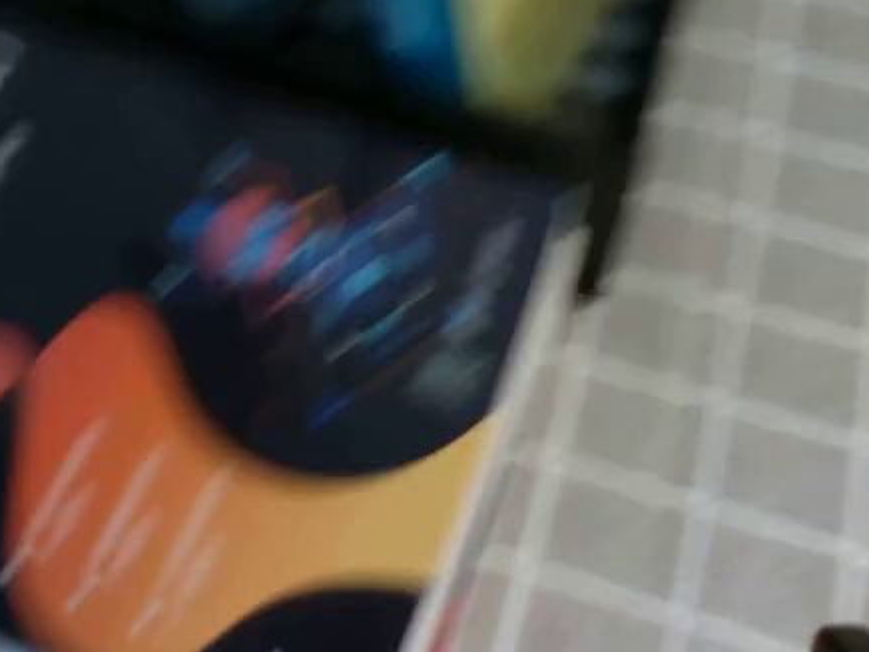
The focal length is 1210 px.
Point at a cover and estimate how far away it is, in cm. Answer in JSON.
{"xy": [146, 333], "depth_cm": 30.4}
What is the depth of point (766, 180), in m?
0.445
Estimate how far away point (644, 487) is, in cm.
39.1
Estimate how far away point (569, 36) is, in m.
0.446
